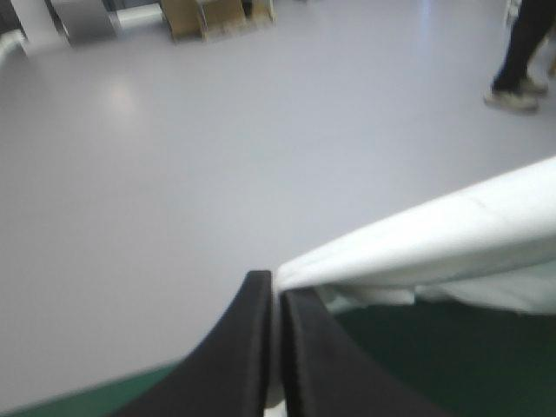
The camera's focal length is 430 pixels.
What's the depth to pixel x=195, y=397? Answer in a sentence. From where the picture was taken, pixel x=195, y=397 is about 6.3 centimeters away.
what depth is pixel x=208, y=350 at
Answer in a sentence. Looking through the camera, pixel x=208, y=350 is about 8.1 centimeters away.
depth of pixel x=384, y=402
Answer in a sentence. The distance from the camera to pixel x=384, y=402 is 6.1 centimeters.
